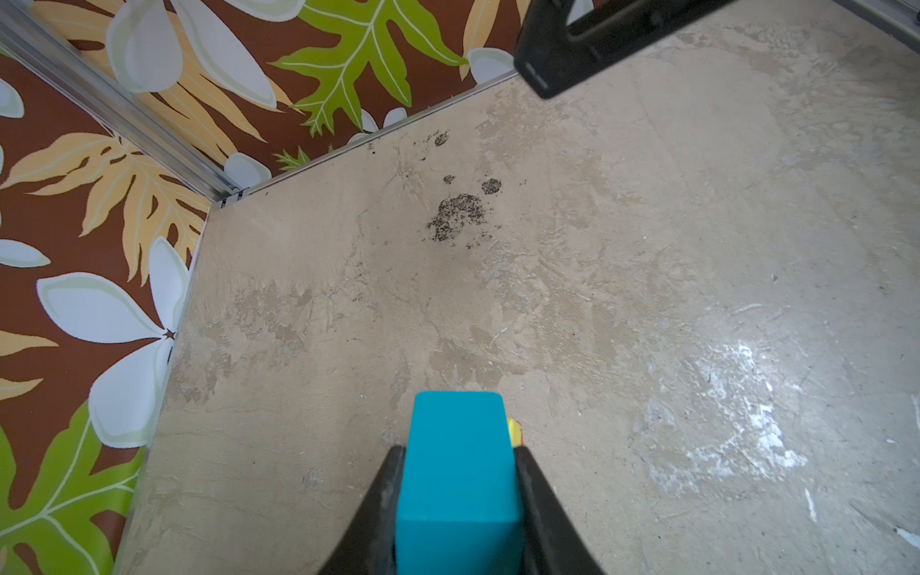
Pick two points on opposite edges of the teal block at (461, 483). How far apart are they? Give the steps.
True size ≈ 2.8 cm
Edges: (401, 483), (516, 483)
Apparent size = 516 − 401 = 115 px
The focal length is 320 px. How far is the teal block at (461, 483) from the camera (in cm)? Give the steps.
Distance = focal length × true size / apparent size = 320 × 2.8 / 115 = 7.8 cm
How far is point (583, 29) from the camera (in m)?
0.085
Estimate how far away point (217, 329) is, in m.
0.345
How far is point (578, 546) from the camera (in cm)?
6.1
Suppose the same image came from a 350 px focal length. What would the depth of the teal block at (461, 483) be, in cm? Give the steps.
Distance = focal length × true size / apparent size = 350 × 2.8 / 115 = 8.5 cm
